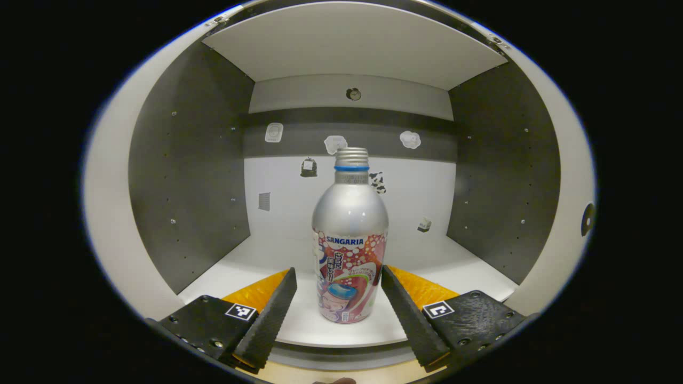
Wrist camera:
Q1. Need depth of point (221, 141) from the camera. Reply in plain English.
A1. Relative to the camera, point (221, 141) sits at a depth of 227 mm.

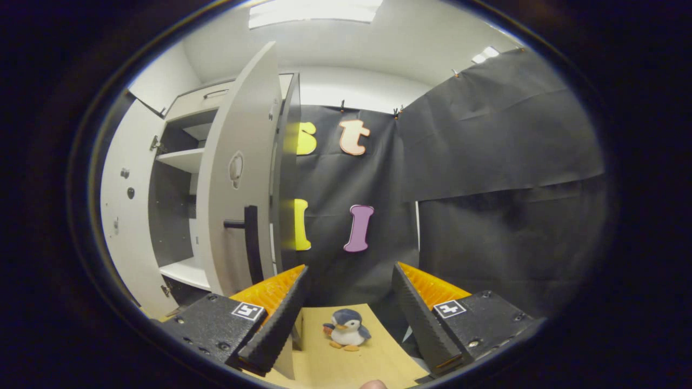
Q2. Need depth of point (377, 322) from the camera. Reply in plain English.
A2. Relative to the camera, point (377, 322) sits at a depth of 624 mm.

